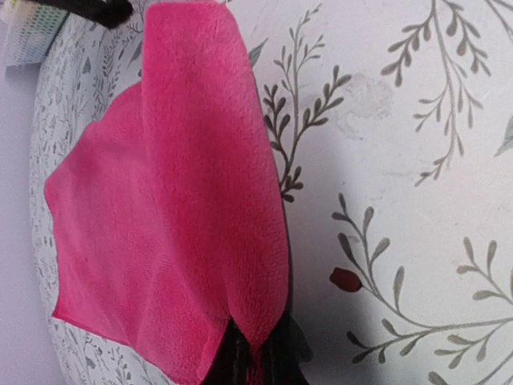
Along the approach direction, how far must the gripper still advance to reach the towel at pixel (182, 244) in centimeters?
1.1 cm forward.
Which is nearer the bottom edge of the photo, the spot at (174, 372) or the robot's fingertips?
The spot at (174, 372).
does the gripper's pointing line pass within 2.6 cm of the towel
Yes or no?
No
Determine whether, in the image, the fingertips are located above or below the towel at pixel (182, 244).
Below.
